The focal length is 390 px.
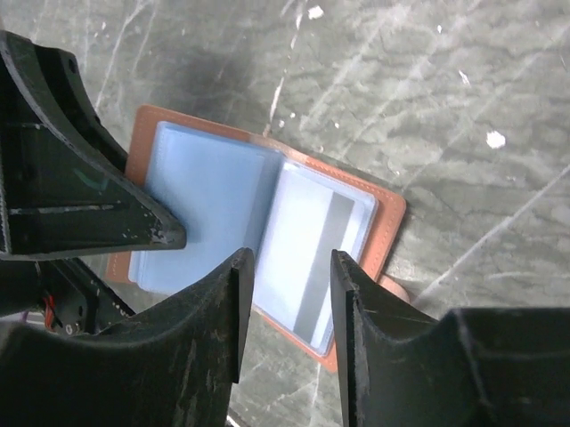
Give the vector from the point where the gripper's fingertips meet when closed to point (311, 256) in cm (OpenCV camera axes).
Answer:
(1.2, 0.5, 5.8)

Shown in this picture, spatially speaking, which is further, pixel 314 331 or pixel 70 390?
pixel 314 331

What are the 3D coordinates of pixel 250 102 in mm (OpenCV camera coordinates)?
(-20, -67, 233)

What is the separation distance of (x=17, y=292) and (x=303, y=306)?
312 mm

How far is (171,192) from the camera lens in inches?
8.27

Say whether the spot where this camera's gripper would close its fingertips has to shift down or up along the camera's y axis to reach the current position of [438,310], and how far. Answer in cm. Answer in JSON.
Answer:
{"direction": "down", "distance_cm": 2.8}

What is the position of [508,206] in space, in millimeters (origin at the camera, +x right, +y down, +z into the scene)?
(93, -3, 154)

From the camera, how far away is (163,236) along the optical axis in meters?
0.208

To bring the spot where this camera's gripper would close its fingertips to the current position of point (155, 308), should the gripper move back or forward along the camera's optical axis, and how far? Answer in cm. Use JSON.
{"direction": "back", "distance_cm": 5.3}

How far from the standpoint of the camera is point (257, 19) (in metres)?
0.224

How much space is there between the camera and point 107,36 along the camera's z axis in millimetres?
317

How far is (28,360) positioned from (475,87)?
6.80 inches

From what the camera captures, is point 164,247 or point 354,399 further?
point 164,247

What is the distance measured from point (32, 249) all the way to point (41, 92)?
7.4cm

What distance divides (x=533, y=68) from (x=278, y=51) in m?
0.129

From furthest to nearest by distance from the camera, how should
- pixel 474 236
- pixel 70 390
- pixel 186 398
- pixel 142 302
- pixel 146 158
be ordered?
pixel 142 302, pixel 146 158, pixel 474 236, pixel 186 398, pixel 70 390

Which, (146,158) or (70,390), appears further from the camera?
(146,158)

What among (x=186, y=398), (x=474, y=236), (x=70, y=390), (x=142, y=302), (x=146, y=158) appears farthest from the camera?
(x=142, y=302)

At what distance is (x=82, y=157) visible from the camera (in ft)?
0.609

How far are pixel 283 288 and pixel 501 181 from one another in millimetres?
125

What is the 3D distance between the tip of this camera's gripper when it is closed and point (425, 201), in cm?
7.1

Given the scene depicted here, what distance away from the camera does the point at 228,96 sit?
0.243 metres

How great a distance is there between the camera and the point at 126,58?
30.5cm

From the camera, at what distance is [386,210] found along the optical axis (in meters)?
0.183

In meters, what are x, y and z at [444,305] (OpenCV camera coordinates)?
(0.074, 0.043, 0.174)

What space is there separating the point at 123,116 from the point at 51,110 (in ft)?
0.457

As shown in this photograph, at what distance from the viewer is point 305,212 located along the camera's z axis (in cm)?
20.9
